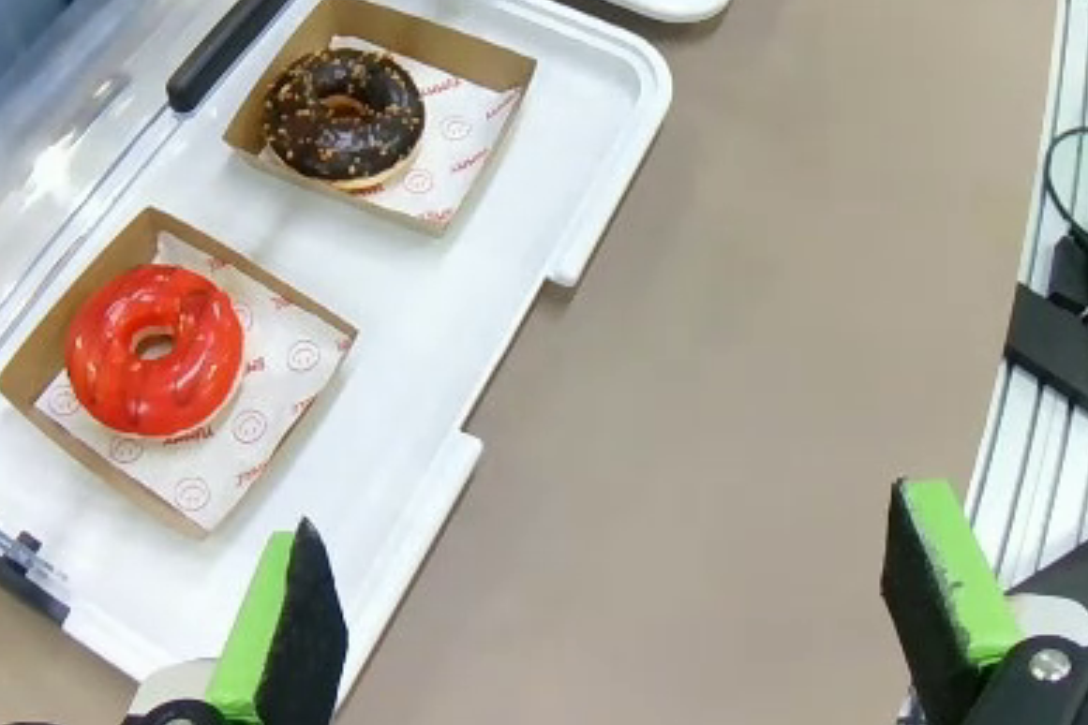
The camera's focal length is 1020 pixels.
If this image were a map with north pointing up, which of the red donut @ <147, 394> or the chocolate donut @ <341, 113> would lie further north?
The chocolate donut.

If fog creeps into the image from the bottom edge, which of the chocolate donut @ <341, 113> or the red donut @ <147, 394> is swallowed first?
The red donut.

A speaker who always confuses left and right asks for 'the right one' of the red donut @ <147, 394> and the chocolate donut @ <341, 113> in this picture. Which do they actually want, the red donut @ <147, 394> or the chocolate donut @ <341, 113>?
The red donut.

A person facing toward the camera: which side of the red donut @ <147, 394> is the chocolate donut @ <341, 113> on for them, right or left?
Left.

